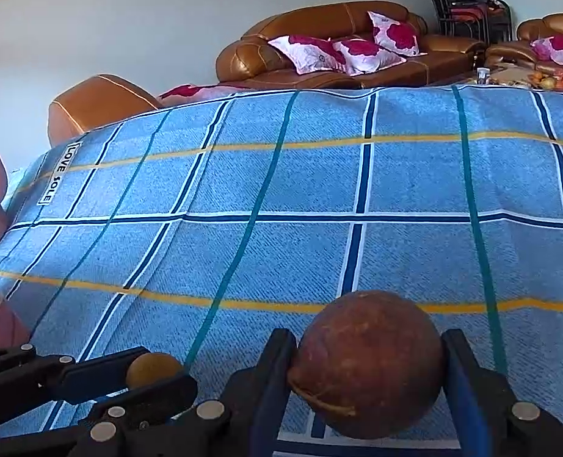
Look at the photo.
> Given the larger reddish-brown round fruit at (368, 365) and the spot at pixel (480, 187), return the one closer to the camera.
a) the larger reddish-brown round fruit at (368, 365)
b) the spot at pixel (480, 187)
a
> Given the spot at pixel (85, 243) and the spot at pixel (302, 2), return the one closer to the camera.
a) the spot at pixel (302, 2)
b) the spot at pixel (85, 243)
b
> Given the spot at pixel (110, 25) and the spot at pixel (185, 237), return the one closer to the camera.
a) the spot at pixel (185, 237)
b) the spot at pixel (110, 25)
a
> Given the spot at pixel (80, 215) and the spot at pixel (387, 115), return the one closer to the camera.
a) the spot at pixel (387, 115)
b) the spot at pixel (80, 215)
a
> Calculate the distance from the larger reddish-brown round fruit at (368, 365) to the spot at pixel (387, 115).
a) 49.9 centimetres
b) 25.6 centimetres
b
